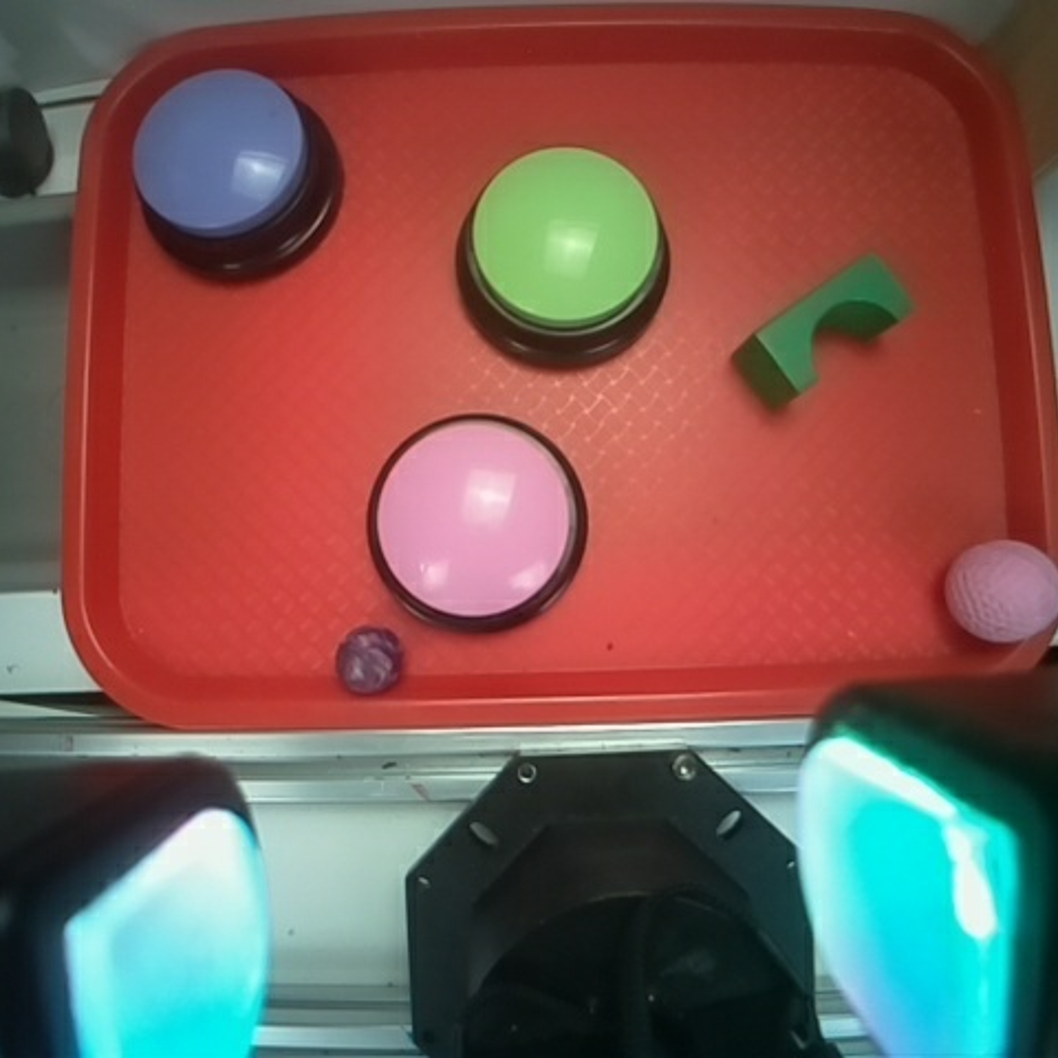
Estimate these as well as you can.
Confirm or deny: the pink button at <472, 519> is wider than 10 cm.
No
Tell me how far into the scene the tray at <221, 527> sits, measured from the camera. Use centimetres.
30.1 cm
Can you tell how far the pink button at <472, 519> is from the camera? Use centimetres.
26.7 cm
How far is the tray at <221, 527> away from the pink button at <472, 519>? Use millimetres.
114 mm
